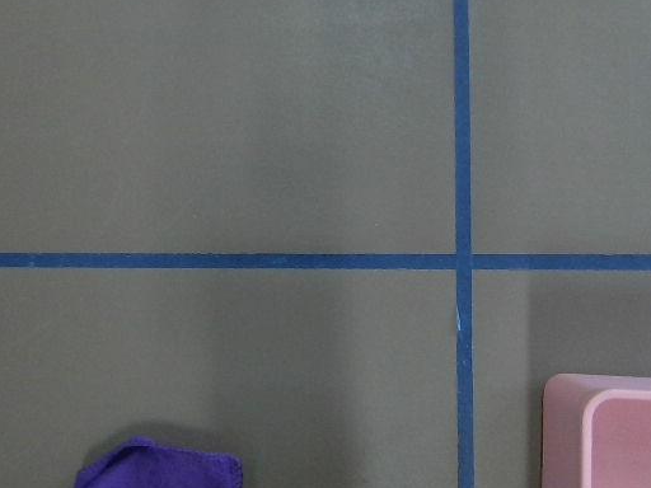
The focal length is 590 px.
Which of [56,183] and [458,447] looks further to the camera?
[56,183]

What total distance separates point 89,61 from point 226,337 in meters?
0.215

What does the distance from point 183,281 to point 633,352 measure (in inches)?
11.58

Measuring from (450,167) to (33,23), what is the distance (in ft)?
1.016

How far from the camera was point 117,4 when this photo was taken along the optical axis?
1.354 ft

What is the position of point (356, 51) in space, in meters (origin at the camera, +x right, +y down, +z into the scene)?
(0.021, -0.130, 0.394)

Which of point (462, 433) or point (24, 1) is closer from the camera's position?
point (462, 433)

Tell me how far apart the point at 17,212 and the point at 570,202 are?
37.3 cm

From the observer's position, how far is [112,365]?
0.401 meters

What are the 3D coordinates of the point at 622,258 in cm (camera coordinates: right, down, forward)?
(19.0, 0.9, 37.0)

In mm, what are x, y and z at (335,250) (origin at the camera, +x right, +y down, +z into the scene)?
(6, 5, 389)

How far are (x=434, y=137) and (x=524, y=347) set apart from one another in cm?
14.8

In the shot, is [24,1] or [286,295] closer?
[286,295]

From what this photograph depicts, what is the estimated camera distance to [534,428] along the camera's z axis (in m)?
0.370

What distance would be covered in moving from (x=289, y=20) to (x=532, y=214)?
0.685 feet

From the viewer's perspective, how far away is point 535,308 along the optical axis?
14.71 inches

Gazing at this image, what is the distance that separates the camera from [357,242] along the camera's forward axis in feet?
1.271

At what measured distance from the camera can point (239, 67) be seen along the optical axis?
40.1cm

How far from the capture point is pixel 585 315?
0.370m

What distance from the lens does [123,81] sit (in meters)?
0.409

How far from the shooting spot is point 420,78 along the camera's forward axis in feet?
1.274
